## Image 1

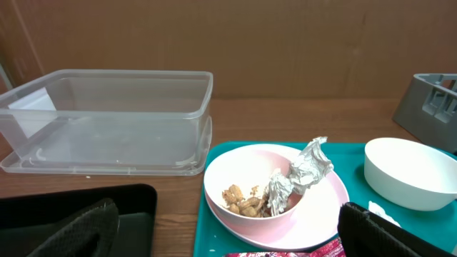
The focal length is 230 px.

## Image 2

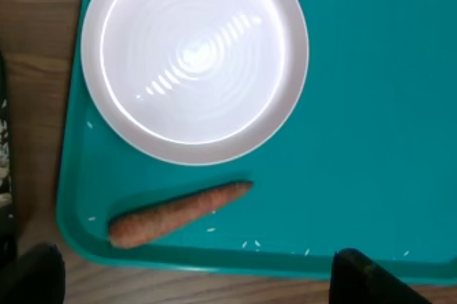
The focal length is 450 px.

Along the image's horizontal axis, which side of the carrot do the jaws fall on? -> Right.
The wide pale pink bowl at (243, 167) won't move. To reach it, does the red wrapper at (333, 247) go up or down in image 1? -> Up.
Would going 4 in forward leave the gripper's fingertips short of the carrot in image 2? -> Yes.
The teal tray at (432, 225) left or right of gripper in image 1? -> Right.
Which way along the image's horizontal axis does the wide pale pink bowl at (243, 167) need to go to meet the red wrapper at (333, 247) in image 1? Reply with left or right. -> Right.
